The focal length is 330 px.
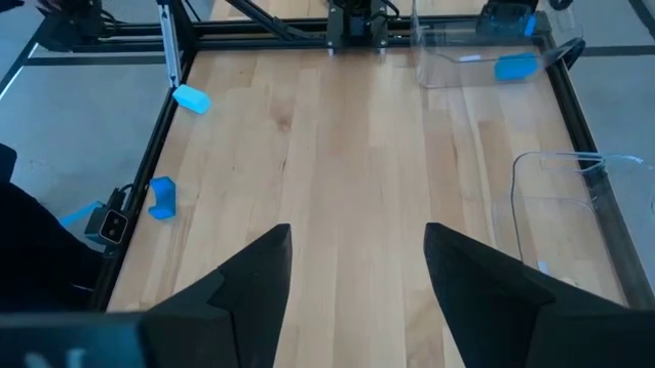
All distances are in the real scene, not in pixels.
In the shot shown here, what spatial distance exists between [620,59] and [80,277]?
2263mm

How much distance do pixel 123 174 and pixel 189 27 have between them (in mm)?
955

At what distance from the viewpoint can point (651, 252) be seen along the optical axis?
18.03 inches

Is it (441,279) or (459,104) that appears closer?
(441,279)

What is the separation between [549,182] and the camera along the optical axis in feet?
1.739

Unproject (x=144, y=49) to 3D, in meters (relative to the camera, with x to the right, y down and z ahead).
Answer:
(-0.419, -0.308, 0.748)

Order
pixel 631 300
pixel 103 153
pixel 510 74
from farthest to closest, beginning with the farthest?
pixel 103 153, pixel 510 74, pixel 631 300

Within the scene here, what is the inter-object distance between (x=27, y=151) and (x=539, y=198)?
208.9cm

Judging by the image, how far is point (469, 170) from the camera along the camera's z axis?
55.1cm

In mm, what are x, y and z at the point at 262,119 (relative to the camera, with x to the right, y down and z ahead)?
(-125, -124, 634)

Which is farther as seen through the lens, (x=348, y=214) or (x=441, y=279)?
(x=348, y=214)

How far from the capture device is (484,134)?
0.583 meters

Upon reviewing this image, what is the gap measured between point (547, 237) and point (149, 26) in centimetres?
91.2

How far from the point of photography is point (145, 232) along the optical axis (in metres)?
0.541

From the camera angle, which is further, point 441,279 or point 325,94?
point 325,94

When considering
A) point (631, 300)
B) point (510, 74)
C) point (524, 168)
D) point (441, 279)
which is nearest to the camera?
point (441, 279)

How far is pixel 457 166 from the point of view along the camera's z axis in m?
0.556

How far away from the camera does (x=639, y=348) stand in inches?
1.55

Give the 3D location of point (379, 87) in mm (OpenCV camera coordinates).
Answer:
(102, -190, 651)

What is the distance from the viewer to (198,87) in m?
0.686

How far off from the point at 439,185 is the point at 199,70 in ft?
1.800

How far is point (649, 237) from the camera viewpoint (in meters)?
0.468

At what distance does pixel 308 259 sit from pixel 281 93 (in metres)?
0.342
